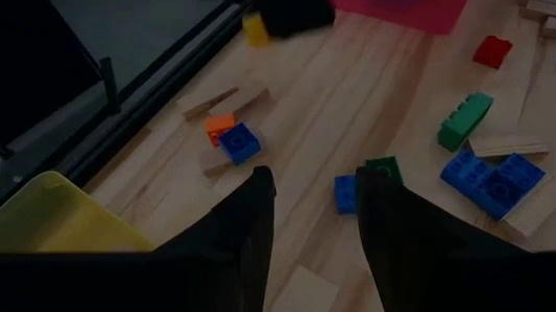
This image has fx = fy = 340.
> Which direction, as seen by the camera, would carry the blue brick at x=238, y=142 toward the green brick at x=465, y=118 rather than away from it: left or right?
right
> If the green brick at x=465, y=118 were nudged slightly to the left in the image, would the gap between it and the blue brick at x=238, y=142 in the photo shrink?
yes
